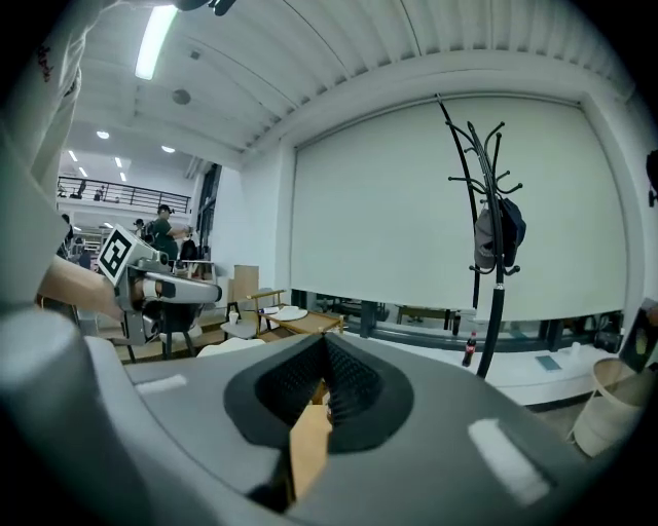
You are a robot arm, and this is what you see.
Which is the more distant of the surface at (x=327, y=197) and the surface at (x=273, y=309)?
the surface at (x=327, y=197)
Quick one: depth of the surface at (x=231, y=251)?
2.35 m
Quick one: depth of the surface at (x=409, y=236)?
1.09 m
